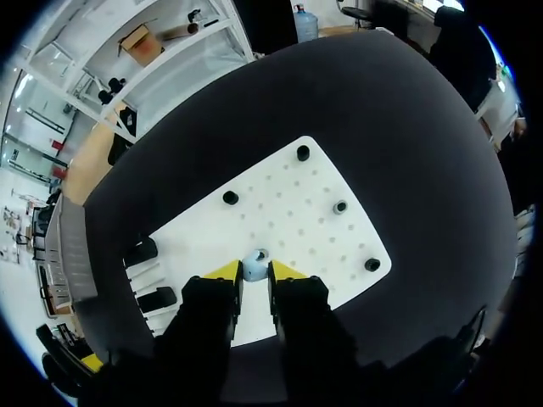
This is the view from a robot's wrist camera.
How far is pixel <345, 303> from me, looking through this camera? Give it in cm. Its depth is about 13.1 centimeters.
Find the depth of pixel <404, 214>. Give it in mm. Roughly 135 millimeters.
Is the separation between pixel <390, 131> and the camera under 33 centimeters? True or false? true
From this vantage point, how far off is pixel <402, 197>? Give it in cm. Around 13.9 centimeters.
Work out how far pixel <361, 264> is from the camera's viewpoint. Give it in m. Estimated at 0.133 meters.
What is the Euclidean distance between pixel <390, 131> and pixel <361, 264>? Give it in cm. Looks like 15.1 centimeters.
